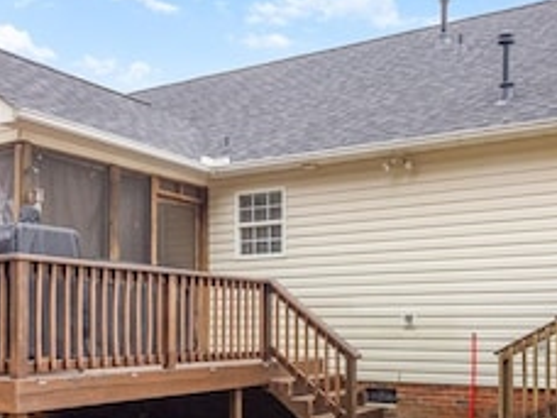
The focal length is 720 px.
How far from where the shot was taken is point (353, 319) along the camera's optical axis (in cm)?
870

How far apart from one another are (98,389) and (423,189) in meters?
4.58

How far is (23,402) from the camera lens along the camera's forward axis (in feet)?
16.0

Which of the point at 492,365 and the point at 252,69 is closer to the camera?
the point at 492,365

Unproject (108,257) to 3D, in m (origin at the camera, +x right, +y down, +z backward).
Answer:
(-1.93, 0.60, -8.31)

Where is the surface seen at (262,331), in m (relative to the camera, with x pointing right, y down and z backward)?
(-0.16, 1.33, -7.61)

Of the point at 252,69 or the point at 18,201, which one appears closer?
the point at 18,201

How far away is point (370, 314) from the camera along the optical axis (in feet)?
28.3

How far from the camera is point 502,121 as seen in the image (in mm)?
7914

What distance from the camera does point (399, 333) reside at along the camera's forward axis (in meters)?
8.39

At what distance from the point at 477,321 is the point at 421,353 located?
2.54 ft

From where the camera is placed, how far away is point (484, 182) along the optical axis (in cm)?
809

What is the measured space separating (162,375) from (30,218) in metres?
2.15

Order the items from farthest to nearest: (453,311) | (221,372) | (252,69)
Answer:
(252,69)
(453,311)
(221,372)

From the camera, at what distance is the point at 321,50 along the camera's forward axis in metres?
12.8

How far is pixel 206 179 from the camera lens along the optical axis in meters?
9.84

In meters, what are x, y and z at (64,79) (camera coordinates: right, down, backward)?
(-2.73, -1.60, -9.66)

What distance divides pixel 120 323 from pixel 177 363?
79 cm

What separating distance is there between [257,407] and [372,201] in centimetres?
294

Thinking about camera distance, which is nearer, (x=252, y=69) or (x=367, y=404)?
(x=367, y=404)

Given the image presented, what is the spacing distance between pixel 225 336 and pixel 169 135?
3.48 m

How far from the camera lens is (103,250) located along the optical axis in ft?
27.3

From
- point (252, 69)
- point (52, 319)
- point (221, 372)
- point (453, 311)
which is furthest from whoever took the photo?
point (252, 69)
